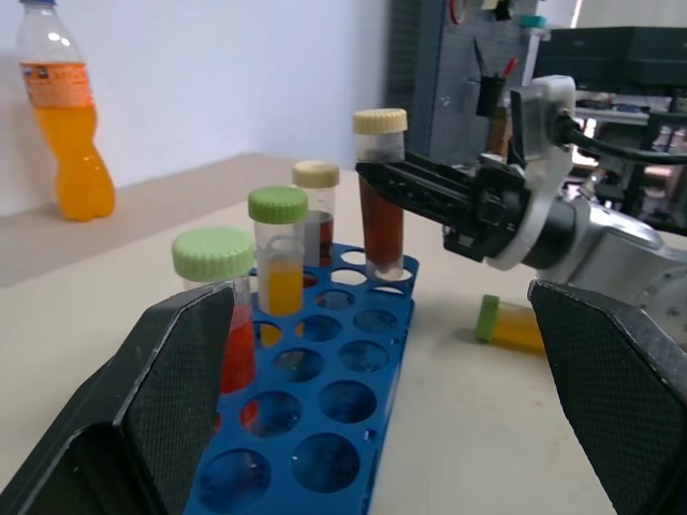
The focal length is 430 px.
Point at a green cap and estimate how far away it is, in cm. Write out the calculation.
Position in the image: (208, 254)
Edges: (173, 254), (253, 254)
Apparent size = 253 - 173 = 80 px
Actual size: about 3.2 cm
Depth = focal length * actual size / apparent size = 430 * 3.2 / 80 = 17.2 cm
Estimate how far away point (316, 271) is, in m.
0.316
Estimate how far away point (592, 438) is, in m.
0.077
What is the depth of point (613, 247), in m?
0.255
